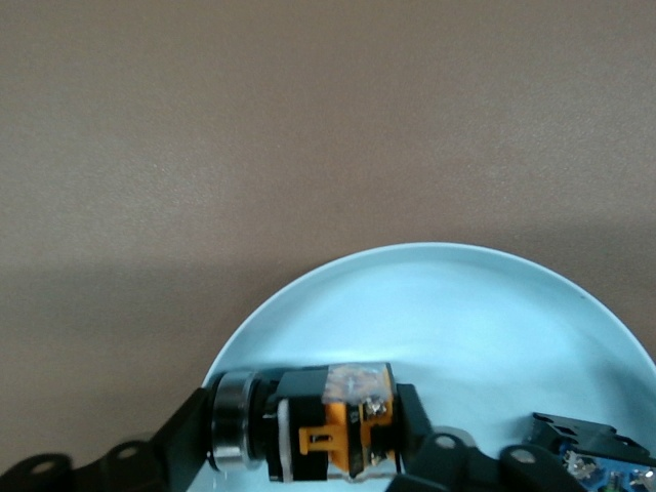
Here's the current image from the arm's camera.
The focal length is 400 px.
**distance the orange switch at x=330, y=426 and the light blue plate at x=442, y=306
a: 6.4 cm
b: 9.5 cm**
a: 6.4 cm

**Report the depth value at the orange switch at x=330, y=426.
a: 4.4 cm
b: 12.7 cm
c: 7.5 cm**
b: 12.7 cm

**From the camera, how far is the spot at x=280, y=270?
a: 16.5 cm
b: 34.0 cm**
a: 16.5 cm

